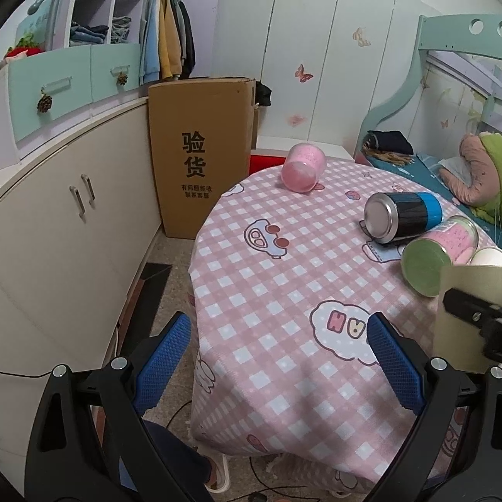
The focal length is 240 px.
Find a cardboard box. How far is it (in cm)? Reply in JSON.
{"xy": [200, 121], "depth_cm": 81.6}
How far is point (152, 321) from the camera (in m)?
0.873
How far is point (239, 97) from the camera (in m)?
0.761
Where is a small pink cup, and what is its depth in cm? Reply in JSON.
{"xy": [305, 163], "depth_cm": 32.4}
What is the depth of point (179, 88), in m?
0.707
